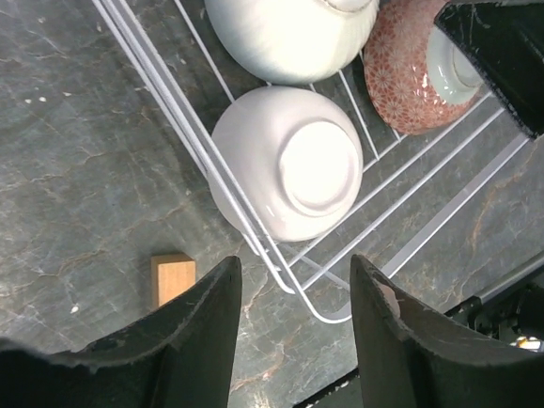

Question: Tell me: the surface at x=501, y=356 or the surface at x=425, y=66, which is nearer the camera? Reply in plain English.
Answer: Should be the surface at x=501, y=356.

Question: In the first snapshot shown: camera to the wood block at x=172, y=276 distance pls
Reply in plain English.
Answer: The depth is 0.272 m.

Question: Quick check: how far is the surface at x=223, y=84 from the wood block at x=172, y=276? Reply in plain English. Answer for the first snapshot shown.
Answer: approx 0.141 m

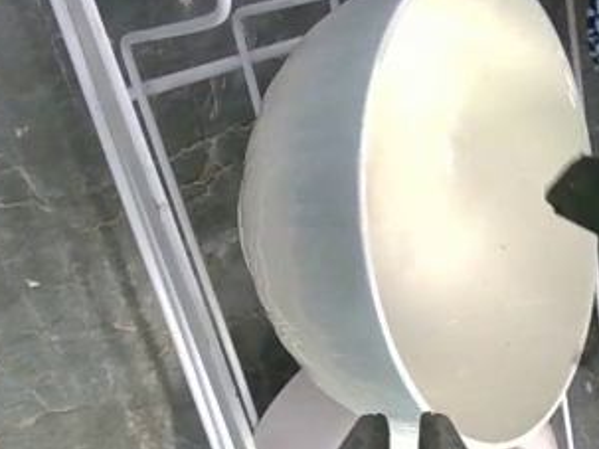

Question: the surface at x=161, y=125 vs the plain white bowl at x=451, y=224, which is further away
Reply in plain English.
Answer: It would be the surface at x=161, y=125.

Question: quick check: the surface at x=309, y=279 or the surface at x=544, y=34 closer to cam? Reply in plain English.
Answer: The surface at x=309, y=279 is nearer the lens.

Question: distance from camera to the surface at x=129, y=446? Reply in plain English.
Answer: 0.273 m or so.

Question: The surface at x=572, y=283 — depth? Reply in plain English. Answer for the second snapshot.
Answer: Somewhere near 0.230 m.

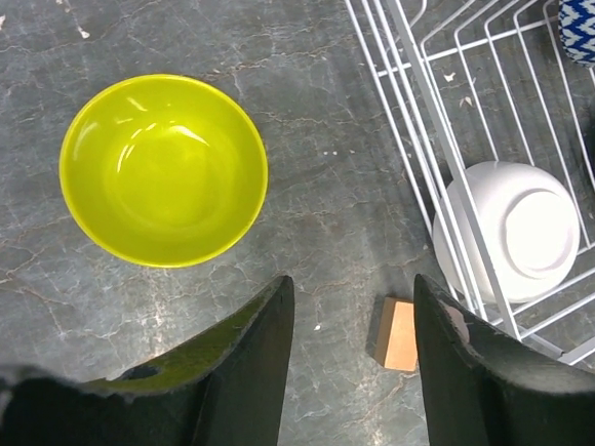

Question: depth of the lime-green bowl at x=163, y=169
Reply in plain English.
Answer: About 0.311 m from the camera.

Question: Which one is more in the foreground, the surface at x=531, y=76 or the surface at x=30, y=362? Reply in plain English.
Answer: The surface at x=30, y=362.

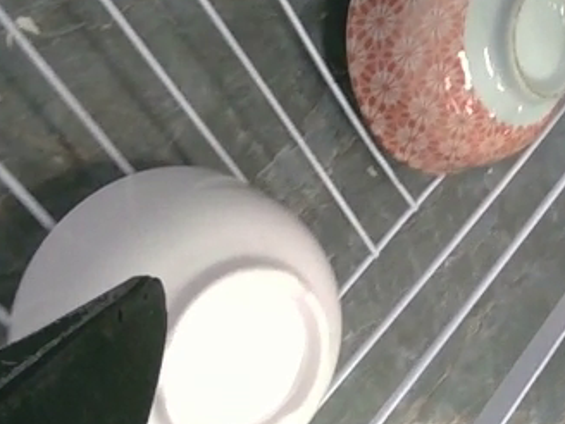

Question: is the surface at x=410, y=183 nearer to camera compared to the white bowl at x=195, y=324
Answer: Nope

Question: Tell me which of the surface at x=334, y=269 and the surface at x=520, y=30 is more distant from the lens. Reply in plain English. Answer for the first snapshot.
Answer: The surface at x=334, y=269 lies farther out.

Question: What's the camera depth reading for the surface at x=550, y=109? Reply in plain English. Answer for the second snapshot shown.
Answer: It's 0.228 m away.

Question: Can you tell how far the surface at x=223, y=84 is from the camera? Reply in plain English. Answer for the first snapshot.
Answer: The surface at x=223, y=84 sits about 0.298 m away.

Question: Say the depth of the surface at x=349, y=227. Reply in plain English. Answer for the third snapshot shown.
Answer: Roughly 0.338 m.

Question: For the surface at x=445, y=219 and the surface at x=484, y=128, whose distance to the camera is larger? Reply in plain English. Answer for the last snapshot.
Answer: The surface at x=445, y=219 sits farther back.

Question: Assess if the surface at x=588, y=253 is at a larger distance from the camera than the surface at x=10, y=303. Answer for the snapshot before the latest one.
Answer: Yep

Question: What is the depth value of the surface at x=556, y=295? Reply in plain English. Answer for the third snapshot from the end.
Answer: Depth: 0.229 m.

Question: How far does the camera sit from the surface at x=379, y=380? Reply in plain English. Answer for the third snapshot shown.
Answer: 0.339 m.

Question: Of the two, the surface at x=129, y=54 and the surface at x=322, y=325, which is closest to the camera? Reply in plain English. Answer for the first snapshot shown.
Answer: The surface at x=129, y=54 is in front.

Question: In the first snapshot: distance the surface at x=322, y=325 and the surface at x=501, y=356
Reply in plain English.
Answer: Just about 0.317 m.

